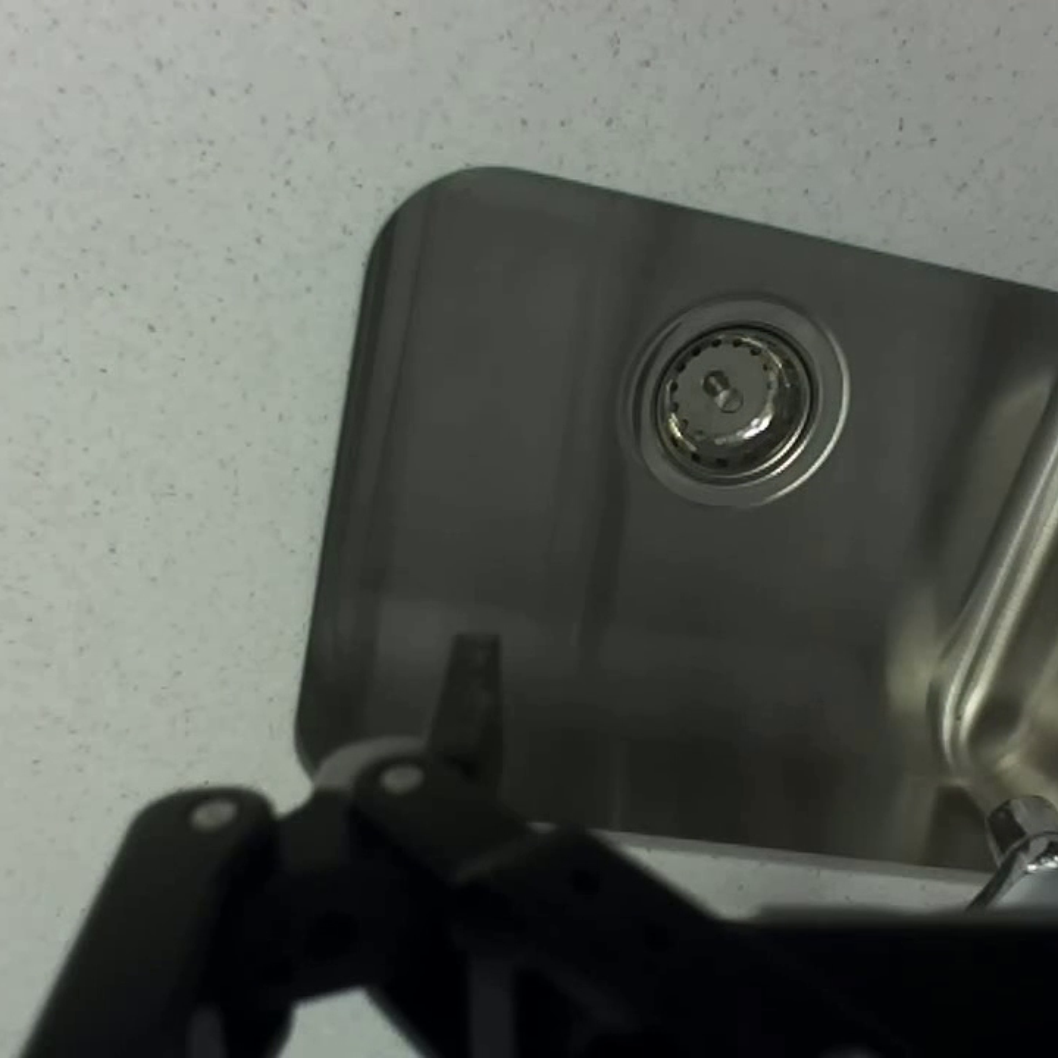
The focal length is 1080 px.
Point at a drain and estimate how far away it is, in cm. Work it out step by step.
Location: (739, 379)
Edges: (628, 401), (845, 401)
Size in the image = 845 - 628 = 217 px
Actual size ≈ 11.4 cm
Distance = focal length · actual size / size in the image = 1080 · 11.4 / 217 = 56.7 cm
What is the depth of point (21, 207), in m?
0.338
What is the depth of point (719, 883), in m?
0.491
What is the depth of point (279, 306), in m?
0.359
